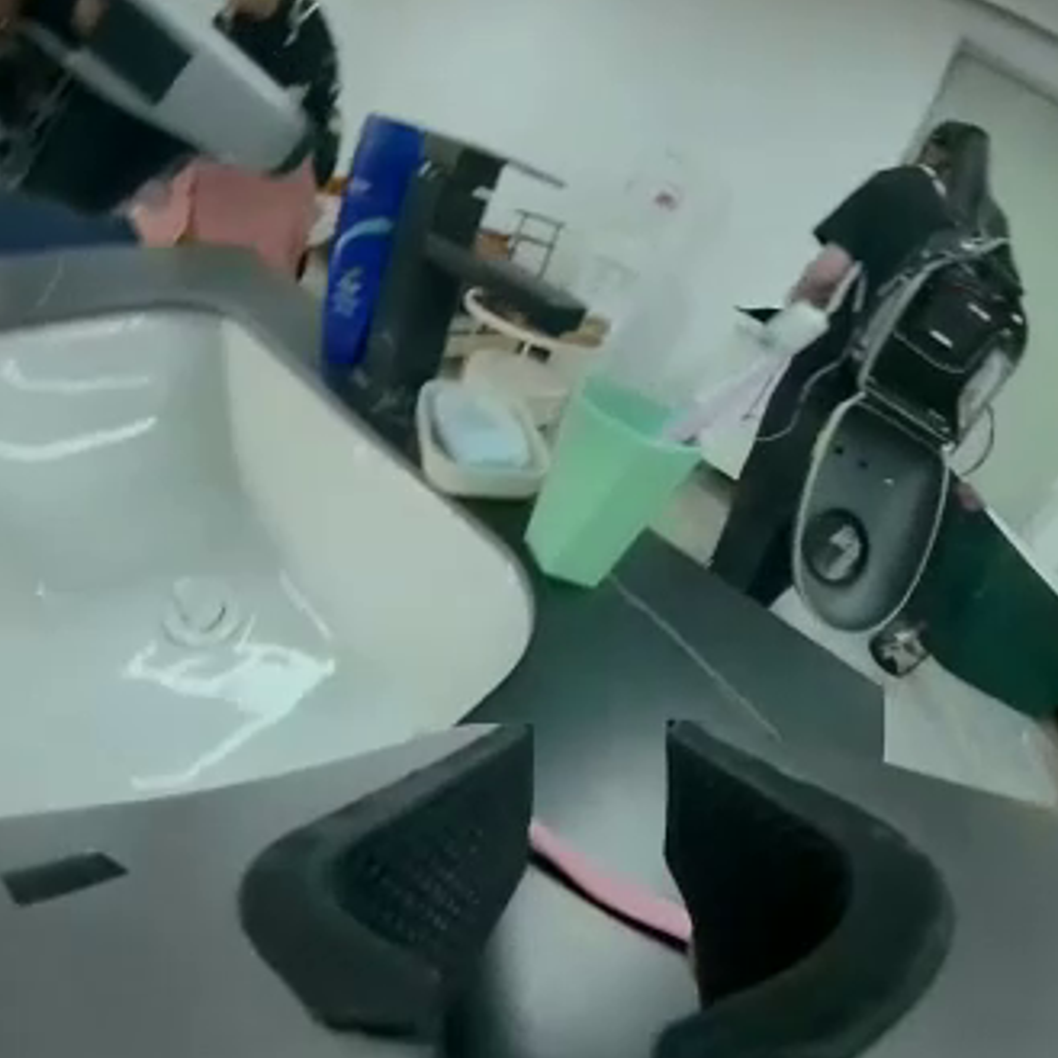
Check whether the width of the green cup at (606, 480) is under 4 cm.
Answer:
nope
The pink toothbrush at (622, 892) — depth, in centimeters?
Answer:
Roughly 12.6 cm.
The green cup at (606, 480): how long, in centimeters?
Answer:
It comes to about 10.8 cm.
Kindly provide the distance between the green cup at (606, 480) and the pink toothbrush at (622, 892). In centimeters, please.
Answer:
Somewhere around 15.6 cm.
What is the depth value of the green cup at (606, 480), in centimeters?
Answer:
The depth is 21.2 cm.
